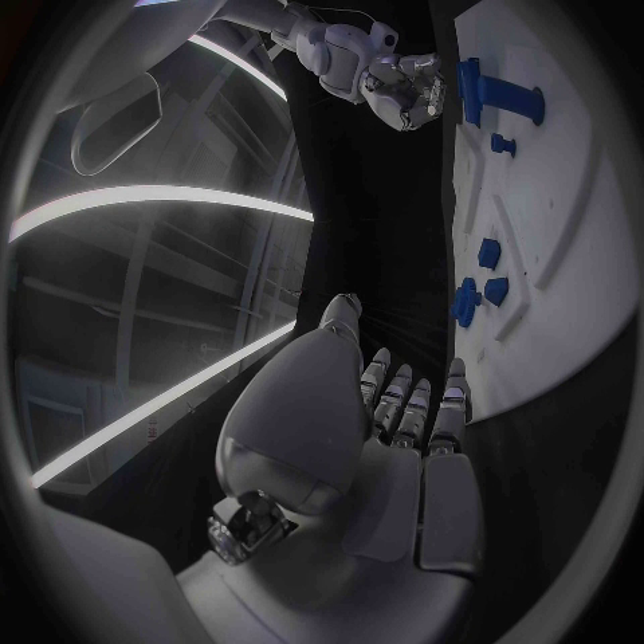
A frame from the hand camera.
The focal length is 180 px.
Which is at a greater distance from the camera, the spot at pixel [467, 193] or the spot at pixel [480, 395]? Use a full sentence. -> Of the spot at pixel [467, 193] and the spot at pixel [480, 395], the camera is farther from the spot at pixel [467, 193].
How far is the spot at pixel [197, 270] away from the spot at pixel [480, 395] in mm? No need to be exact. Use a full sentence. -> Taking depth into account, the spot at pixel [197, 270] and the spot at pixel [480, 395] are 2376 millimeters apart.
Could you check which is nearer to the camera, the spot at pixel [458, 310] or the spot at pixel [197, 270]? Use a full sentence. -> Between the spot at pixel [458, 310] and the spot at pixel [197, 270], the lens is nearest to the spot at pixel [458, 310].
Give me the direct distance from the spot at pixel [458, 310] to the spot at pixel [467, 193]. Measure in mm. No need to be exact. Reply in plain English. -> Straight-line distance, the spot at pixel [458, 310] to the spot at pixel [467, 193]: 139 millimeters.
